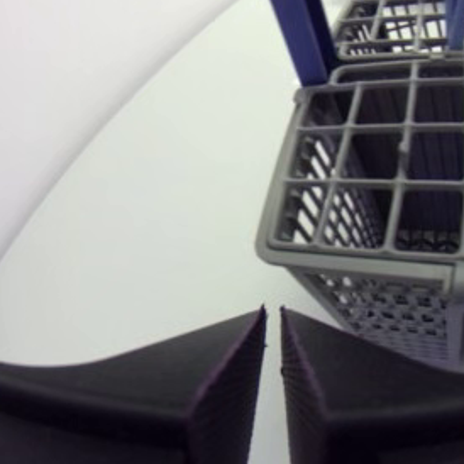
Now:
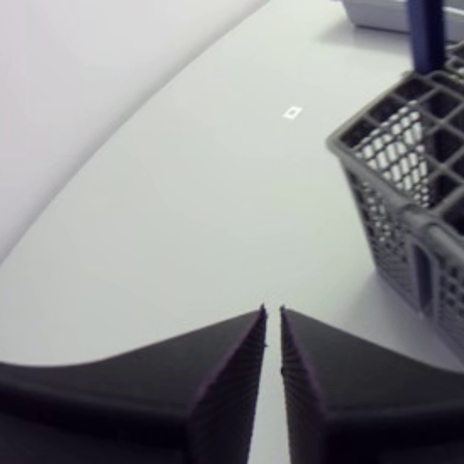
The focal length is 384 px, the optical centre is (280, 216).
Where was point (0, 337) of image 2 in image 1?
[4, 337]
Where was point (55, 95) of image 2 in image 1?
[49, 79]
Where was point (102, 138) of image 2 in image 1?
[103, 121]
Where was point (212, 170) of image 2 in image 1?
[217, 145]
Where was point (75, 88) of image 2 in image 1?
[71, 70]
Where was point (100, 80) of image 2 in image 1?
[98, 60]
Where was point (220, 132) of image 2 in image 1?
[226, 105]
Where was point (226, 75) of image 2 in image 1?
[231, 45]
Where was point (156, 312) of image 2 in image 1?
[155, 309]
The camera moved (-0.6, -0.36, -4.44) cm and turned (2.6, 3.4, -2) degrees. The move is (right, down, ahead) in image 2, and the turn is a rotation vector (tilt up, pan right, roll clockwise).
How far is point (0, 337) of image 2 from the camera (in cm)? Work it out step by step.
In image 1: (4, 337)
Lens distortion: too large to triangulate
Estimated depth ≈ 34.8 cm
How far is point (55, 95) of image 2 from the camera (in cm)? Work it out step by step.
In image 1: (49, 79)
Lens distortion: too large to triangulate
Estimated depth ≈ 44.0 cm
